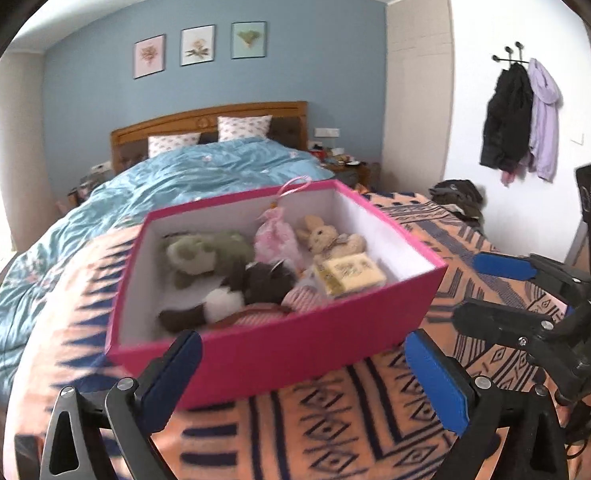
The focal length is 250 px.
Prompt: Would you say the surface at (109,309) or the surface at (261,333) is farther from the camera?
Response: the surface at (109,309)

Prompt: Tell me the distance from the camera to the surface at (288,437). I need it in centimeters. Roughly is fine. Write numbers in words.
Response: sixteen centimetres

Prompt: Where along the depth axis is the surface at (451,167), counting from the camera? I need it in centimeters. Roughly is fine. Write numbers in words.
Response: one hundred fifty-six centimetres

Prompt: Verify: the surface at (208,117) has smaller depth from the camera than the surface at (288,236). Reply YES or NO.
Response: NO

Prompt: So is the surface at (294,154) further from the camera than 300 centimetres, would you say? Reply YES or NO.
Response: NO

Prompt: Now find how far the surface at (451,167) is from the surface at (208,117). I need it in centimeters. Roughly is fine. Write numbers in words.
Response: one hundred ninety-nine centimetres

